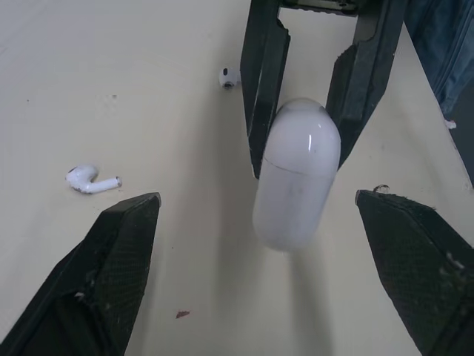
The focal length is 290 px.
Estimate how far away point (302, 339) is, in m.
0.128
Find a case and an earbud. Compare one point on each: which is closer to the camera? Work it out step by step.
Case: at (296, 174), depth ≈ 7.5 cm
Earbud: at (84, 182), depth ≈ 17.1 cm
Compare the depths: 7.5 < 17.1
Closer: case
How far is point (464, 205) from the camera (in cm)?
17.0
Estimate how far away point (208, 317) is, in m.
0.133
